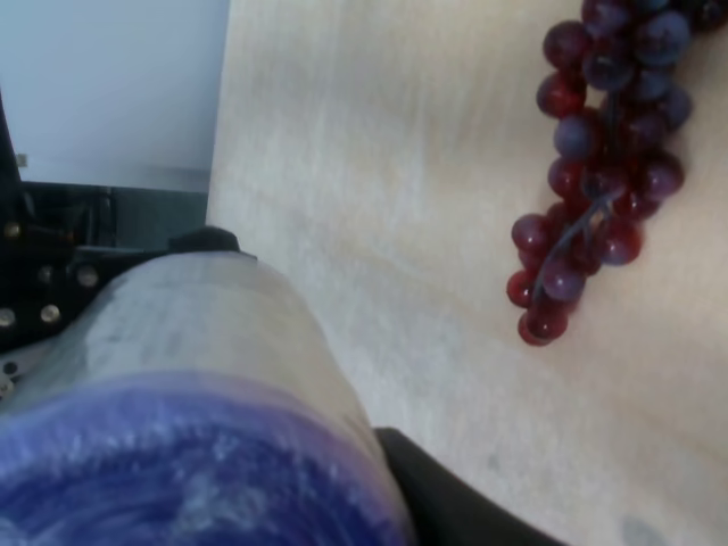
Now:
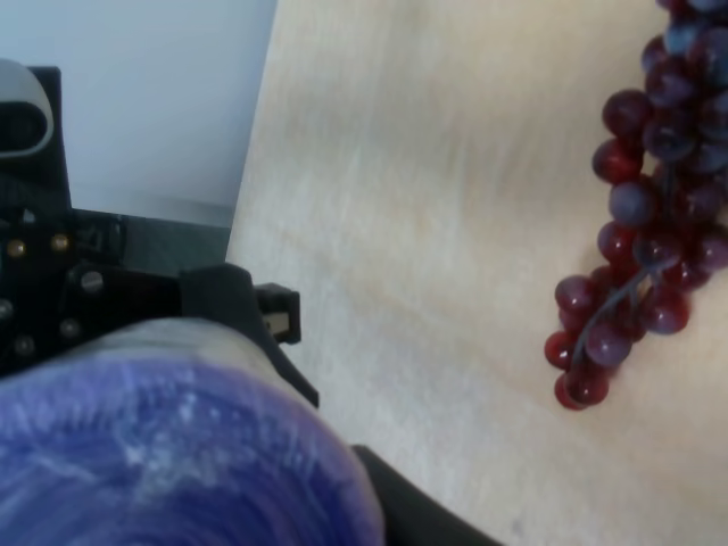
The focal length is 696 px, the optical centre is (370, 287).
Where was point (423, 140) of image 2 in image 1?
[385, 89]
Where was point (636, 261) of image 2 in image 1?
[584, 195]
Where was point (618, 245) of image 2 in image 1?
[567, 180]
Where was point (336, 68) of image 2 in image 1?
[297, 21]
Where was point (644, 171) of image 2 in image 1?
[589, 103]
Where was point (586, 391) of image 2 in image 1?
[545, 327]
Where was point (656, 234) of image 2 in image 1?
[602, 167]
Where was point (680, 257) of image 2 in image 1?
[626, 188]
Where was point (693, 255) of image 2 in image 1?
[639, 185]
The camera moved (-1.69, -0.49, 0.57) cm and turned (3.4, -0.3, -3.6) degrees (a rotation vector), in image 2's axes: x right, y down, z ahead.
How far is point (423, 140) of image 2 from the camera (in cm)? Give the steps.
Match in image 1: (385, 89)
Lens distortion: small
With the camera's turn undone = (385, 89) rotated by (-3.4, 0.3, 3.6) degrees = (399, 134)
Parallax in x = 399 - 423 = -24 px
Pixels from centre = 399 - 370 = 29 px
Depth = (focal length * move right - pixels from centre * move ahead) / parallax = (696 * (-1.69) - 29 * 0.57) / (-24) = (-1176.24 - 16.53) / (-24) = -1192.77 / (-24) = 49.7 cm
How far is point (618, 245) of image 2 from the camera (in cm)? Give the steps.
Match in image 1: (567, 180)
Lens distortion: small
With the camera's turn undone = (567, 180) rotated by (-3.4, 0.3, 3.6) degrees = (575, 234)
Parallax in x = 575 - 618 = -43 px
Pixels from centre = 575 - 370 = 205 px
Depth = (focal length * move right - pixels from centre * move ahead) / parallax = (696 * (-1.69) - 205 * 0.57) / (-43) = (-1176.24 - 116.85) / (-43) = -1293.09 / (-43) = 30.1 cm
